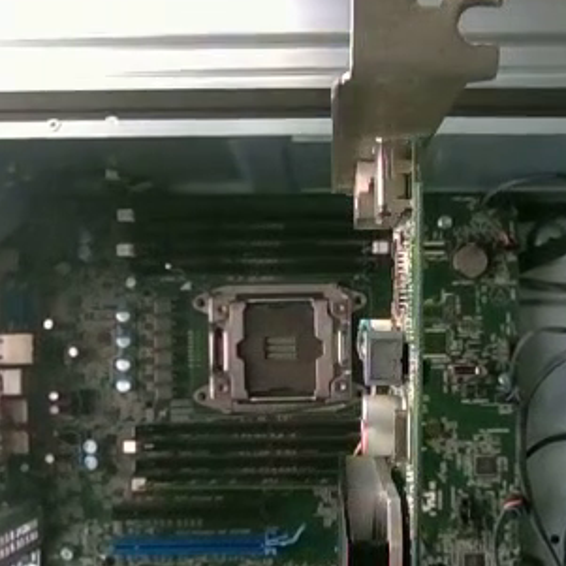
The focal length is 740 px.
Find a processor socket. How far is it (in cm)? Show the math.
Position in the image: (277, 335)
Edges: (278, 284), (278, 408)
Apparent span = 408 - 284 = 124 px
Physical span ~ 7.4 cm
Depth = focal length * physical span / apparent span = 740 * 7.4 / 124 = 44.2 cm
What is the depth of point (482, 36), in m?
0.464
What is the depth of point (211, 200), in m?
0.440
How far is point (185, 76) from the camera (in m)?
0.460
